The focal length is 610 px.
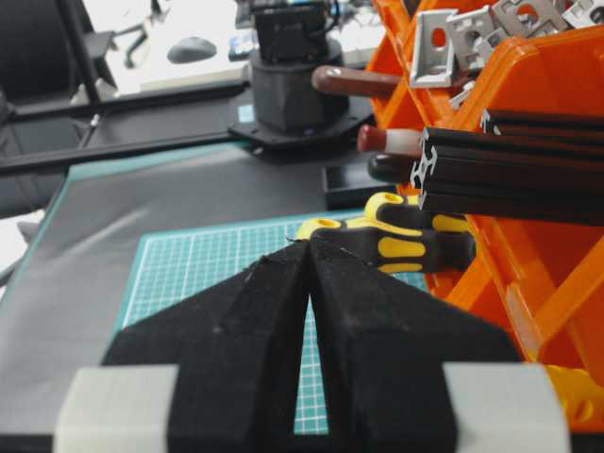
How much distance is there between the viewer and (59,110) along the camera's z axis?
2.962 feet

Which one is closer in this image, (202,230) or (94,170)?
(202,230)

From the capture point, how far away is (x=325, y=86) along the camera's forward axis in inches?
18.21

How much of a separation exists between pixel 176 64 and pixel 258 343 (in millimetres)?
1087

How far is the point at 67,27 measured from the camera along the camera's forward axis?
2.684ft

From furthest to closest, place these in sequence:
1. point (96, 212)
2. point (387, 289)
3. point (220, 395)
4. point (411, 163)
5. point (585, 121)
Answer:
1. point (96, 212)
2. point (411, 163)
3. point (585, 121)
4. point (387, 289)
5. point (220, 395)

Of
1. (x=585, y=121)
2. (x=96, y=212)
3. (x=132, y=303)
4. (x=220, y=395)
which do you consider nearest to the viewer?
(x=220, y=395)

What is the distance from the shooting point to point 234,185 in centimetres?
69.9

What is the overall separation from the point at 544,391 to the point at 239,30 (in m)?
1.198

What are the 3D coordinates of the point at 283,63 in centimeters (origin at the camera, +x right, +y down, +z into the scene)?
(-1.6, -19.1, 68.0)

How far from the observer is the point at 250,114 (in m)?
0.777

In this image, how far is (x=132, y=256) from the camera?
2.043 feet

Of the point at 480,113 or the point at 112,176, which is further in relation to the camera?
the point at 112,176

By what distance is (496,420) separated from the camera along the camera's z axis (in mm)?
64

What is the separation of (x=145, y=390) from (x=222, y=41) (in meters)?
1.157

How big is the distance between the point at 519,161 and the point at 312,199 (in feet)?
1.591

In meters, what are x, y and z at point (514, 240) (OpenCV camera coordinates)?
(0.065, 0.001, 0.183)

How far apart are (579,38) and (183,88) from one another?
0.757 m

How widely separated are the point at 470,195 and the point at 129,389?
0.447 ft

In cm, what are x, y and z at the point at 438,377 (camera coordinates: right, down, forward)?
(1.6, 1.6, 7.0)

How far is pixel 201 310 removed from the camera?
9.0cm

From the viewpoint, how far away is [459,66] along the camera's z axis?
0.900ft

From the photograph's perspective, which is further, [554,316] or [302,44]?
[302,44]
